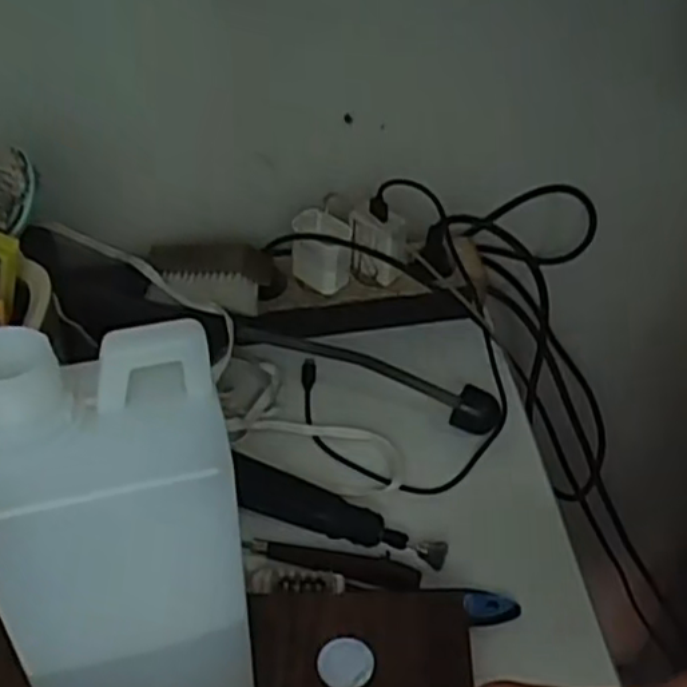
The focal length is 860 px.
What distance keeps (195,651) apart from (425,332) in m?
0.368

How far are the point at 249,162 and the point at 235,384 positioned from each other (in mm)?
229

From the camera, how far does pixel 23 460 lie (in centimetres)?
26.6

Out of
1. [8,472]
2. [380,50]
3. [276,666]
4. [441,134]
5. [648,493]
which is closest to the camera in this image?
[8,472]

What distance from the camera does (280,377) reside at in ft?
2.069

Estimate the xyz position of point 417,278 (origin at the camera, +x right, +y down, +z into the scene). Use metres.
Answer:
(0.055, -0.048, 0.636)

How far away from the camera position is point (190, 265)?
621 mm

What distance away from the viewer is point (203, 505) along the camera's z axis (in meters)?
0.290

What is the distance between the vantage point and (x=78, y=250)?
691mm

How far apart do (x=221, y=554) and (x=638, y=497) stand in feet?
2.624

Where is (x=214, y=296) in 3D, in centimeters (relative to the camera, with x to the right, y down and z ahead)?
(-9.0, -3.3, 60.2)

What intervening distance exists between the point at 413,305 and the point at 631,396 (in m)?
0.381

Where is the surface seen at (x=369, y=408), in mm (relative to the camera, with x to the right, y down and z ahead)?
(19, 46, 616)

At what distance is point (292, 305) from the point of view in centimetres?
64.4

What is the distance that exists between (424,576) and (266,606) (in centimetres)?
10.2

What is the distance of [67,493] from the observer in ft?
0.882

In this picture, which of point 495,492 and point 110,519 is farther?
point 495,492

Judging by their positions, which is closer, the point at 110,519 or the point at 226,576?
the point at 110,519

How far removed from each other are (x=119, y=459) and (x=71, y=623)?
7.5cm

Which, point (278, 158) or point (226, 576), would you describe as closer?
point (226, 576)

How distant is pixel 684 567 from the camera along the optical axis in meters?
1.038

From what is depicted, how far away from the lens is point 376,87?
0.614 m

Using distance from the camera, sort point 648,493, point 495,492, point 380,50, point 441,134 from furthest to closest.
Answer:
point 648,493, point 441,134, point 495,492, point 380,50
